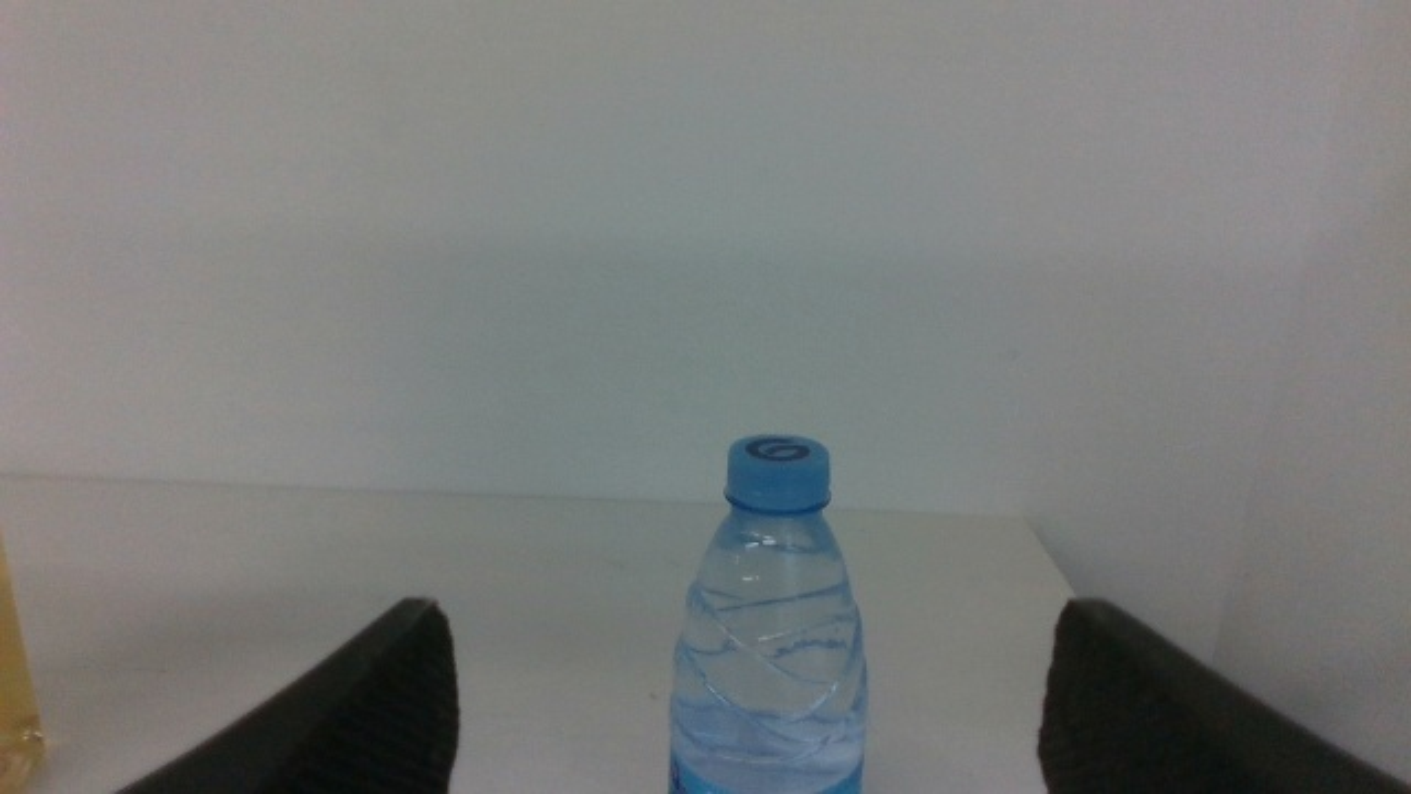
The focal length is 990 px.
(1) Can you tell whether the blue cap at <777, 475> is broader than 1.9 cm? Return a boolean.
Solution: true
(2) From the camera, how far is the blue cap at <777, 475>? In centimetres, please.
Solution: 29.7 cm
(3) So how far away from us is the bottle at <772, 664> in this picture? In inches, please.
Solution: 11.7 in
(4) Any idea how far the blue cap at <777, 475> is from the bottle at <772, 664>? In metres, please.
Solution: 0.057 m
